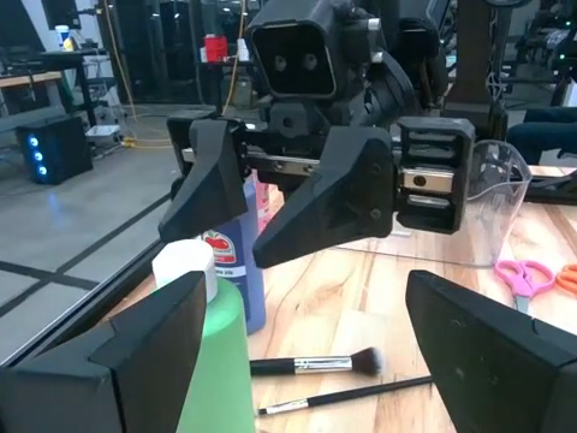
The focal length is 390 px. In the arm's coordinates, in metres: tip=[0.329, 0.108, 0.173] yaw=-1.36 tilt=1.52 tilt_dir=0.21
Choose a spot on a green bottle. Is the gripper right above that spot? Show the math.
Green bottle: pixel (218, 413)
Spot straight below the gripper: below the picture
Gap right in the picture ≈ -0.045 m
Gap up in the picture ≈ 0.040 m
Picture right, in the arm's axes = (cos(yaw), sin(yaw)) = (cos(-1.36), sin(-1.36)) = (0.209, -0.978)
Picture up, in the arm's axes = (-sin(yaw), cos(yaw)) = (0.978, 0.209)
Move = gap right · picture right + gap up · picture up = -0.045 · (0.209, -0.978) + 0.040 · (0.978, 0.209) = (0.030, 0.052) m
New position = tip + move = (0.329, 0.108) + (0.030, 0.052) = (0.359, 0.160) m
Distance to move = √(0.030² + 0.052²) = 0.060 m
Lined up (within 0.02 m)? 0.060 ≥ 0.02, so no
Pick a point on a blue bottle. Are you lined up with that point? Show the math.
Blue bottle: pixel (231, 239)
Spot straight below the gripper: below the picture
Gap right in the picture ≈ -0.052 m
Gap up in the picture ≈ 0.187 m
Picture right, in the arm's axes = (cos(yaw), sin(yaw)) = (cos(-1.36), sin(-1.36)) = (0.209, -0.978)
Picture up, in the arm's axes = (-sin(yaw), cos(yaw)) = (0.978, 0.209)
Move = gap right · picture right + gap up · picture up = -0.052 · (0.209, -0.978) + 0.187 · (0.978, 0.209) = (0.172, 0.090) m
New position = tip + move = (0.329, 0.108) + (0.172, 0.090) = (0.501, 0.198) m
Distance to move = √(0.172² + 0.090²) = 0.194 m
Lined up (within 0.02 m)? 0.194 ≥ 0.02, so no
